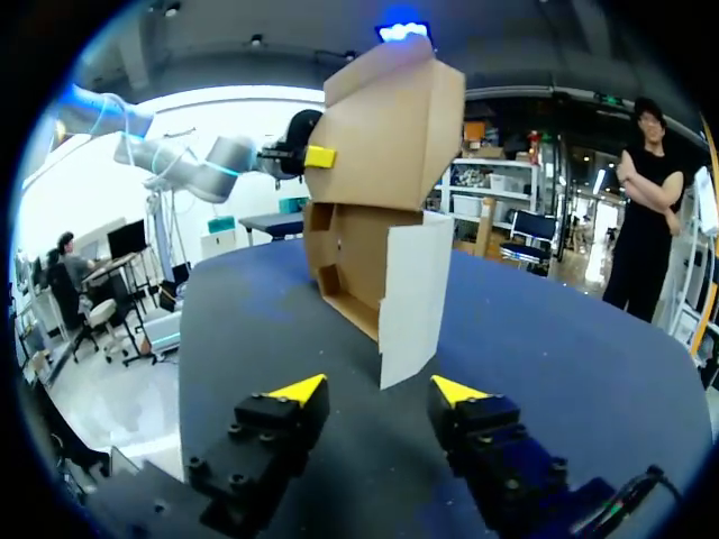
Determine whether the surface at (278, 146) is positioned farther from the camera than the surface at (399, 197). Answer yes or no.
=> yes
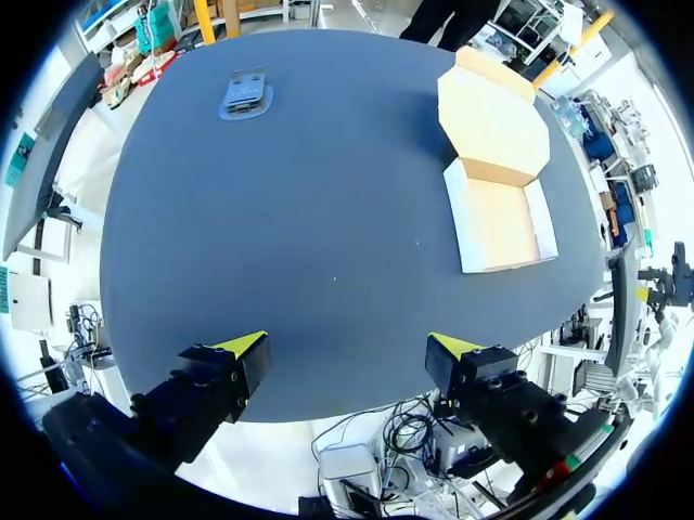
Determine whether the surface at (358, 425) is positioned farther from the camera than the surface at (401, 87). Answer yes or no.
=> yes
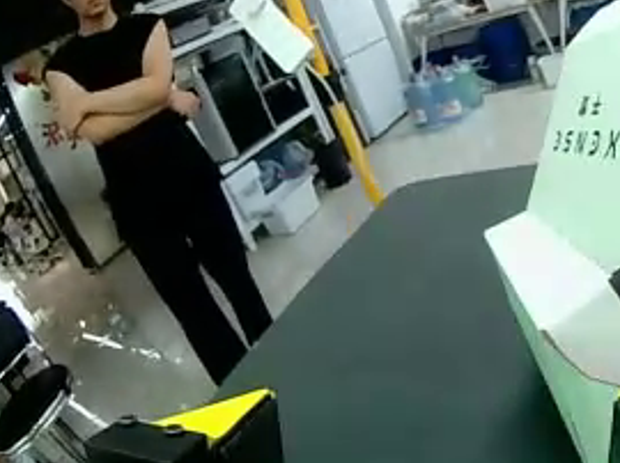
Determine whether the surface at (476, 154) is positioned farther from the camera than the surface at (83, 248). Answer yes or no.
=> no
